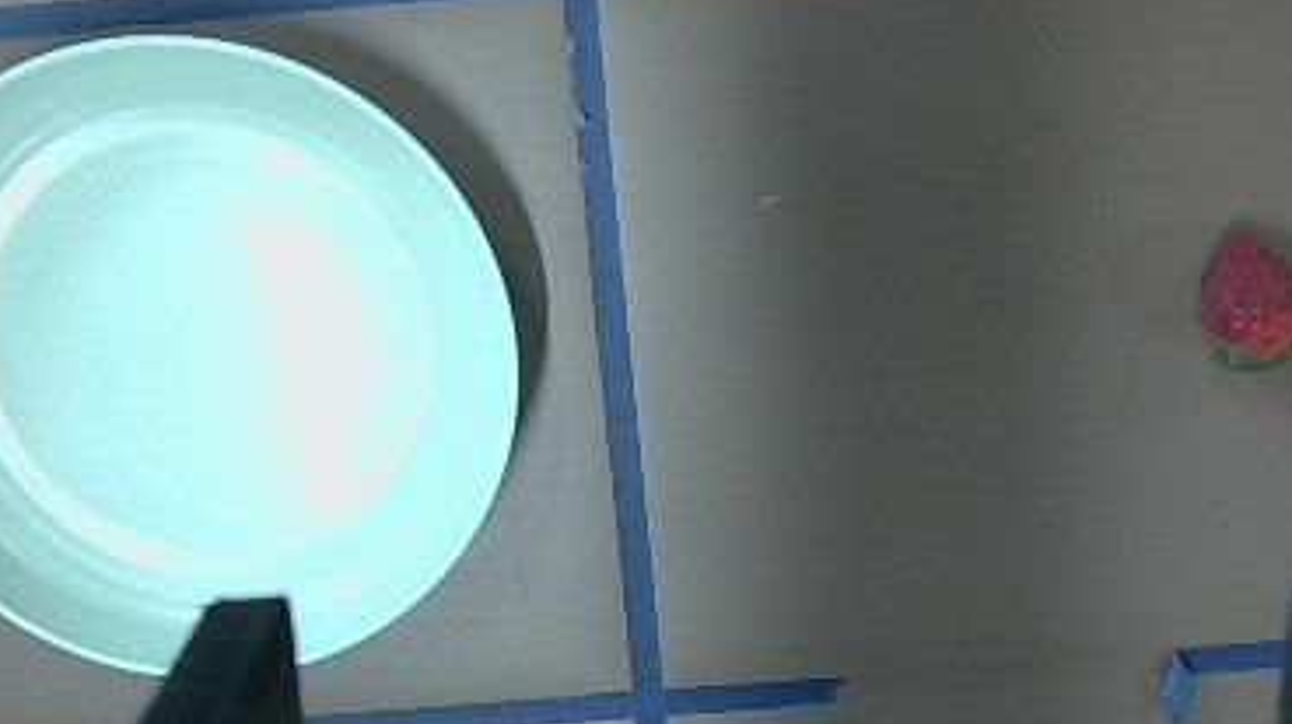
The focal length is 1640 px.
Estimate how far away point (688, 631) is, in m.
0.521
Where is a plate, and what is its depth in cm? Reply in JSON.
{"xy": [187, 334], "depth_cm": 49.6}
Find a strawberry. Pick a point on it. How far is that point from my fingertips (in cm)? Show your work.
Where the fingertips would meet: at (786, 639), depth ≈ 15.9 cm
Strawberry: at (1251, 292), depth ≈ 46.9 cm
Ahead = object depth - fingertip depth = 46.9 - 15.9 = 31.0 cm
Right of the fingertips ≈ 15.5 cm
Down from the fingertips ≈ -2.4 cm
Total distance = sqrt(ahead^2 + right^2 + down^2) = sqrt(31.0^2 + 15.5^2 + (-2.4)^2) = 34.7 cm
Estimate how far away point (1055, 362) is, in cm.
49.9
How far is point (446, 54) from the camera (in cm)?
48.1
